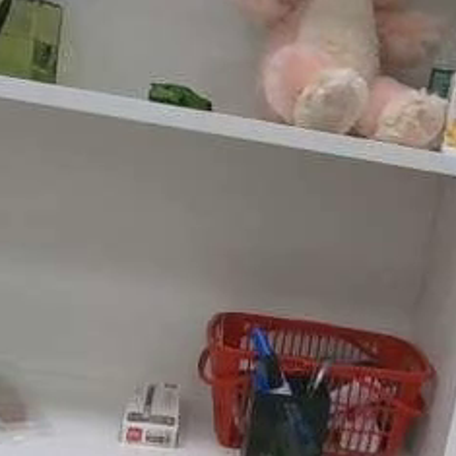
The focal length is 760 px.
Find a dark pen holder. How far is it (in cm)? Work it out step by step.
Location: (286, 445)
Edges: (247, 435), (320, 447)
Size in the image = √((320 - 247)² + (447 - 435)²) = 74 px
Physical size ≈ 6.3 cm
Distance = focal length · physical size / size in the image = 760 · 6.3 / 74 = 64.7 cm
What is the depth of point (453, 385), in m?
0.719
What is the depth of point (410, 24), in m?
0.736
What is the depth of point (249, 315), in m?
0.871
